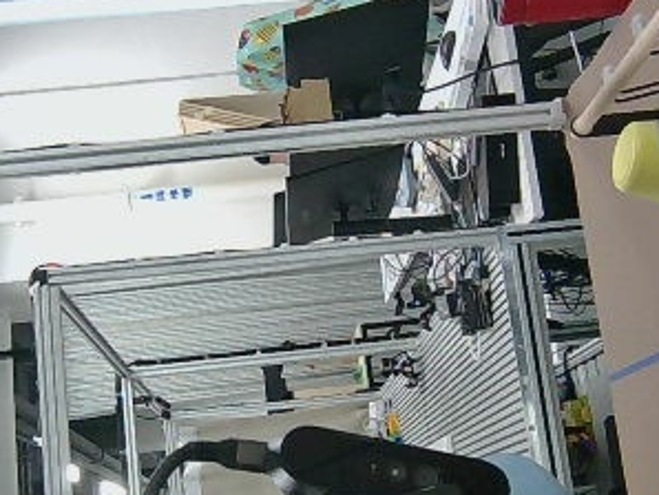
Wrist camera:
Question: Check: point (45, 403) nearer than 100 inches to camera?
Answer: Yes.

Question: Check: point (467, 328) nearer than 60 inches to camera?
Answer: No.

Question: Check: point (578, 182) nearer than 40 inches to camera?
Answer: No.

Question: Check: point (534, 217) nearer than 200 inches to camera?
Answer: Yes.

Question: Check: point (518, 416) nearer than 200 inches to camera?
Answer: Yes.

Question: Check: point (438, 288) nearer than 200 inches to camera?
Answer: Yes.

